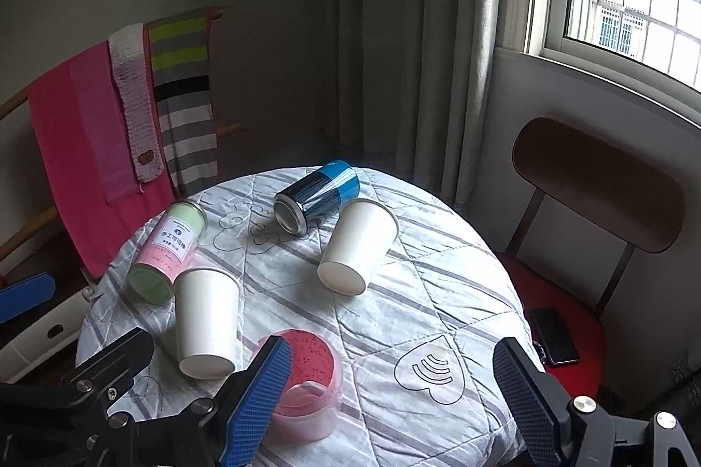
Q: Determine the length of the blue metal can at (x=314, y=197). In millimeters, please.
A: I'd guess 122 mm.
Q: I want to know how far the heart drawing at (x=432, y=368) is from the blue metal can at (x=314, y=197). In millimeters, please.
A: Approximately 244 mm.
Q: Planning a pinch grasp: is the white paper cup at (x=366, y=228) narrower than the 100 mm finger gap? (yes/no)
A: Yes.
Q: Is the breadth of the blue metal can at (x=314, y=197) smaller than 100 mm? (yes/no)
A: Yes.
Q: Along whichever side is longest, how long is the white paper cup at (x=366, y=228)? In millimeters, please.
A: Looks like 104 mm.
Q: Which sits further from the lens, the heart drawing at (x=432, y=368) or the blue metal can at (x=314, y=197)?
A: The blue metal can.
